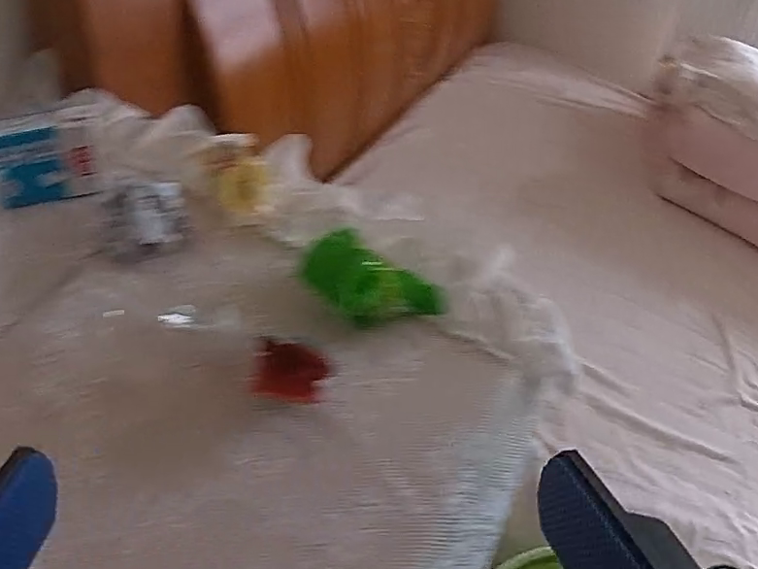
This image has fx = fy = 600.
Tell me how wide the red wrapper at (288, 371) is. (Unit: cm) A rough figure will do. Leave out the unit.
4

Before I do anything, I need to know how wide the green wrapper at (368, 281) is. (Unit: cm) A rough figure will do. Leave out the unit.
5

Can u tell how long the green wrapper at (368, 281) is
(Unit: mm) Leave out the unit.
84

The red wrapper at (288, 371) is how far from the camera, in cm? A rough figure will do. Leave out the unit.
34

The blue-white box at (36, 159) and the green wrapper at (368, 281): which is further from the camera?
blue-white box

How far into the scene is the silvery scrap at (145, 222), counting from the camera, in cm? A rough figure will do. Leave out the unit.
39

